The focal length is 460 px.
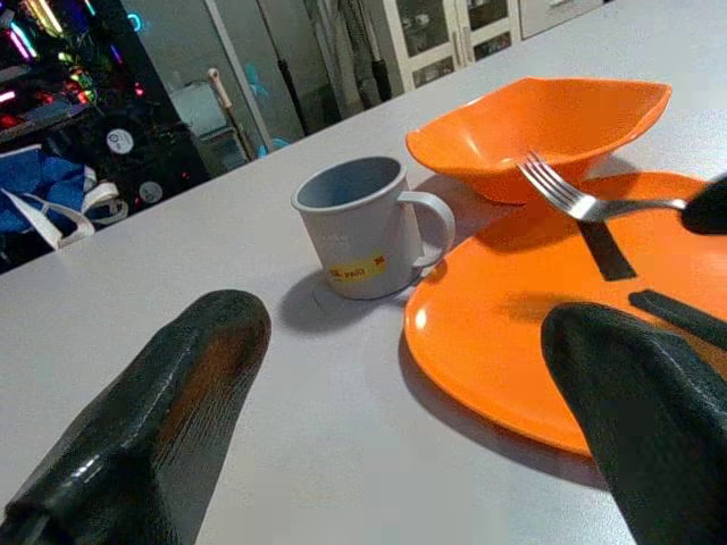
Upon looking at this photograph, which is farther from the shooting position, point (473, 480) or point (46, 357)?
point (46, 357)

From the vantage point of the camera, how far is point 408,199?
11.19 inches

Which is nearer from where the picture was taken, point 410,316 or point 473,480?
point 473,480

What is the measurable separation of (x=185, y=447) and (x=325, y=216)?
22.5 cm

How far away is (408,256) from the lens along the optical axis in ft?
1.019

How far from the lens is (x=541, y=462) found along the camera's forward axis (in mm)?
194

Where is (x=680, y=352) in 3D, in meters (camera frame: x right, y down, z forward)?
(0.047, 0.012, 0.070)

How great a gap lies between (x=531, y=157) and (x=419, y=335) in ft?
0.402

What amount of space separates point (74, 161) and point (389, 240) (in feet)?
2.700

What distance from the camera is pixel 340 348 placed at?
29.0 cm

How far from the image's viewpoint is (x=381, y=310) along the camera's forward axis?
0.309m

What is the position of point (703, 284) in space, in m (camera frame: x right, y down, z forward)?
(0.176, 0.005, 0.241)

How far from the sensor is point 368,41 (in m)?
0.859

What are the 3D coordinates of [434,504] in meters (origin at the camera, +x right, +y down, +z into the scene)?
(0.028, 0.096, 0.193)

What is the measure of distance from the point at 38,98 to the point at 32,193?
1.458 ft

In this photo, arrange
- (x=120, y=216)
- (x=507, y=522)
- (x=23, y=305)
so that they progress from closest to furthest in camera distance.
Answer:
(x=507, y=522) < (x=23, y=305) < (x=120, y=216)

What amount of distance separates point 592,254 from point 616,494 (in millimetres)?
231

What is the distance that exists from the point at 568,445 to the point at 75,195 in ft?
2.632

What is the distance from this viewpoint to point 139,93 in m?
1.034

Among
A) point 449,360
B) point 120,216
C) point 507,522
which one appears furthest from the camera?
point 120,216

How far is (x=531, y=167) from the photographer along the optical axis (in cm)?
26.6

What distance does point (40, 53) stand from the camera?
97.2cm

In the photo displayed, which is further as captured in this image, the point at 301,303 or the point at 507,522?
the point at 301,303
